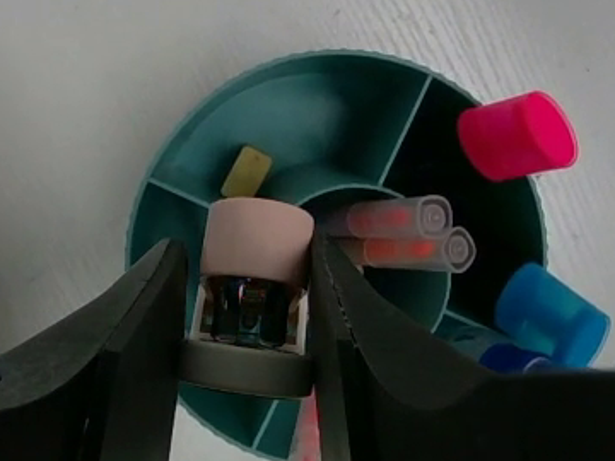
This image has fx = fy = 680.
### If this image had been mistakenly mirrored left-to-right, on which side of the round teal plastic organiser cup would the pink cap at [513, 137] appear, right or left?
left

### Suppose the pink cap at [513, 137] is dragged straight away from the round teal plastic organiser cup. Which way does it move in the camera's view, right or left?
right

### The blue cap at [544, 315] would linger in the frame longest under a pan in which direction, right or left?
right

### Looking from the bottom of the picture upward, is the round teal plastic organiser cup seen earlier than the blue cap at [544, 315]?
no

